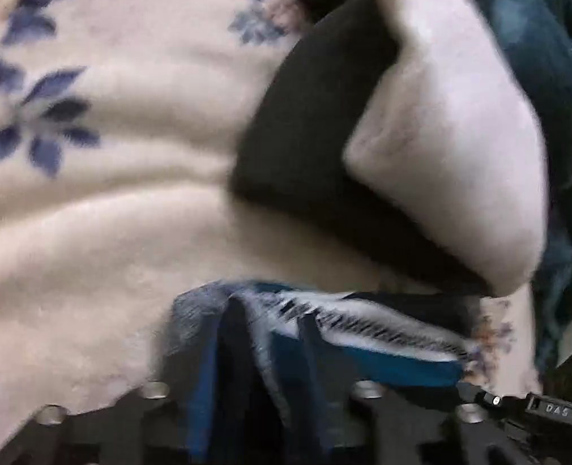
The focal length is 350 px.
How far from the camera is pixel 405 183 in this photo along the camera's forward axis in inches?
6.63

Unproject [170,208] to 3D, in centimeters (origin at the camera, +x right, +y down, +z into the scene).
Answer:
(-5.2, -1.1, 15.0)

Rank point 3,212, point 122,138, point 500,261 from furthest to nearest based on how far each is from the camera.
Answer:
point 500,261 → point 122,138 → point 3,212

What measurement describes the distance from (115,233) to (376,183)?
0.128 m

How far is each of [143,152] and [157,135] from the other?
0.012 metres

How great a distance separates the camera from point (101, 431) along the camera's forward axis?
6.3cm

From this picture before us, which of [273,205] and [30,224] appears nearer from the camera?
[30,224]

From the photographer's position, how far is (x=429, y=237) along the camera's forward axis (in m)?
0.211

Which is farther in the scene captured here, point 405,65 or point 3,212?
point 405,65

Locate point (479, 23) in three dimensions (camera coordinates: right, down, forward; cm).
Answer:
(14.8, -15.3, 19.2)

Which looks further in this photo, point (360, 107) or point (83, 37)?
point (360, 107)

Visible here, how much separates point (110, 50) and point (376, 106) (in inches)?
5.25

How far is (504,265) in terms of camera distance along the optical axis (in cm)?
23.0

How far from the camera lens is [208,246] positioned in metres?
0.162

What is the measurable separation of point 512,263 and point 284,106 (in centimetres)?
21.0

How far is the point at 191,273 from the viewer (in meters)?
0.154

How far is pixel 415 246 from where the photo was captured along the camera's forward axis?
22.1 cm

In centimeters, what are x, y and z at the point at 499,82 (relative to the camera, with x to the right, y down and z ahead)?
(15.2, -10.3, 19.1)

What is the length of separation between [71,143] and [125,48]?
59 millimetres

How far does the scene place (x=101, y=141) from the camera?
0.131 metres

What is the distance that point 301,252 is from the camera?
20.0cm

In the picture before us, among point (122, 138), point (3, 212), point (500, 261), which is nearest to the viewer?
point (3, 212)

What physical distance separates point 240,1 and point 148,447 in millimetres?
246
